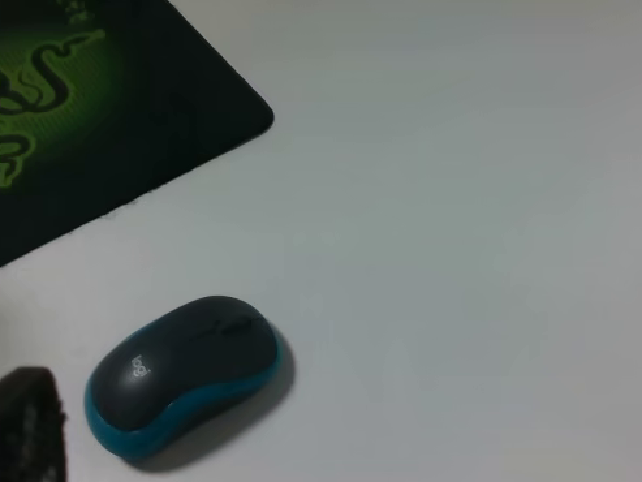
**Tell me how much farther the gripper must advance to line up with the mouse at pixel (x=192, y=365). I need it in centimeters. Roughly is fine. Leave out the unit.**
22

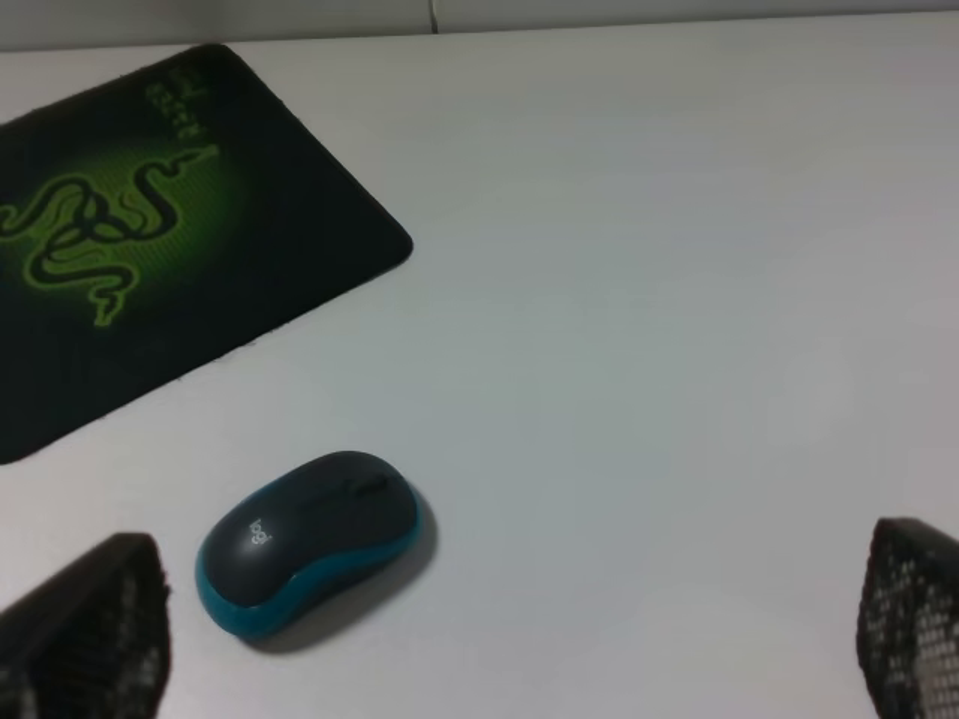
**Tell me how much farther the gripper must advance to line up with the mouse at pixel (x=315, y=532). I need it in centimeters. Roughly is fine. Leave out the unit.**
22

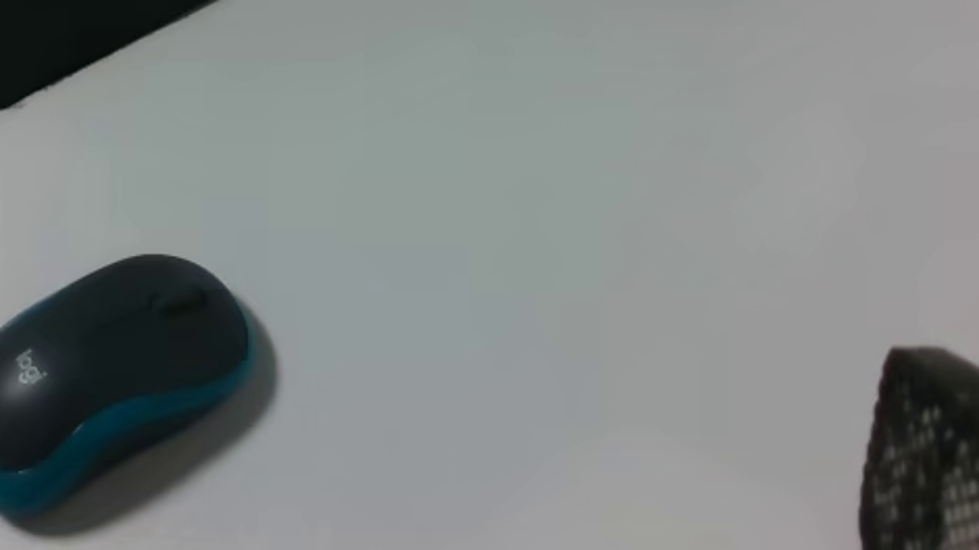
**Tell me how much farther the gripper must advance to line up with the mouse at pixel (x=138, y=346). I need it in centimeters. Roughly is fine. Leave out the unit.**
23

